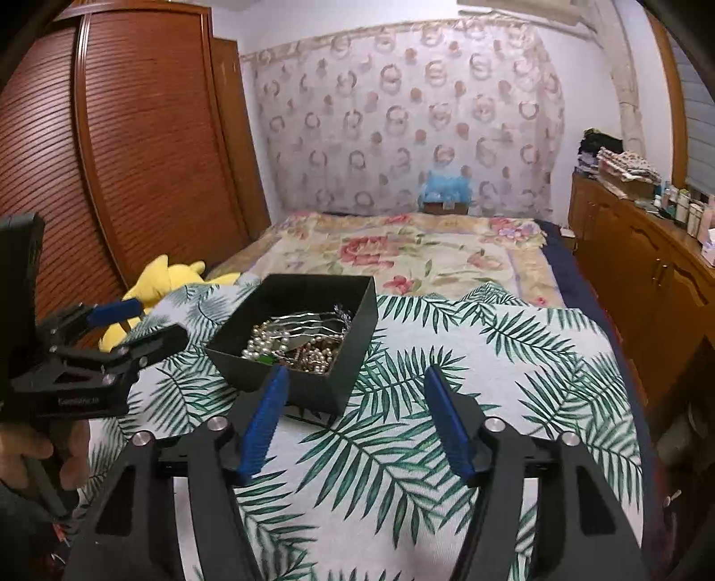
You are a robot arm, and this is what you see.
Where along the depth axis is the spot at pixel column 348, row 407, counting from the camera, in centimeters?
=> 22.2 centimeters
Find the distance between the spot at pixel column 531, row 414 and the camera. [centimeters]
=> 18.0 centimeters
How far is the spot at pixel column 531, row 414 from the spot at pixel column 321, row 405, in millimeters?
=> 175 millimeters
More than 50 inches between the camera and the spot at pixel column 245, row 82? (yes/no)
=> Yes
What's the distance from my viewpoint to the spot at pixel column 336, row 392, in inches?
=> 7.7 inches
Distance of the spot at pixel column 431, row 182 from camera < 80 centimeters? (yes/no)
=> No
